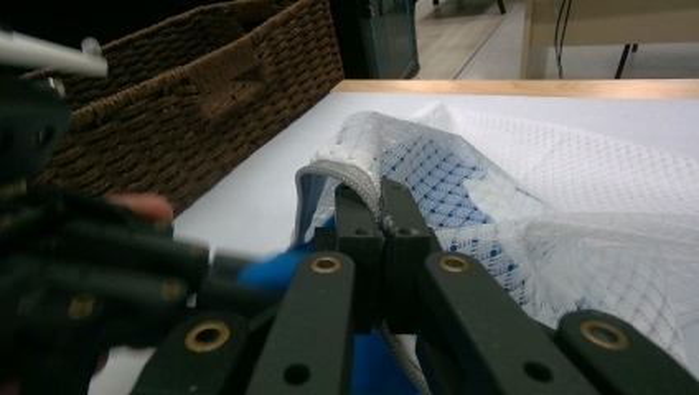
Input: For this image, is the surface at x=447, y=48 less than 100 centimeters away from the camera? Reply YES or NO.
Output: NO.
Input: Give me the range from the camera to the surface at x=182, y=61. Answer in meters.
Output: 0.555 meters.
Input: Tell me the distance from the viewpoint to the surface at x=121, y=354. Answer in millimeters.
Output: 229 millimeters.
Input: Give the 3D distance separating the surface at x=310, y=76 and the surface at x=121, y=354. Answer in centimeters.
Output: 33.9 centimeters.
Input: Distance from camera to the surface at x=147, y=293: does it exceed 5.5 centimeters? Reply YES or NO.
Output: YES.
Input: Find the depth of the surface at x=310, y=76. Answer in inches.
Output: 17.1 inches.
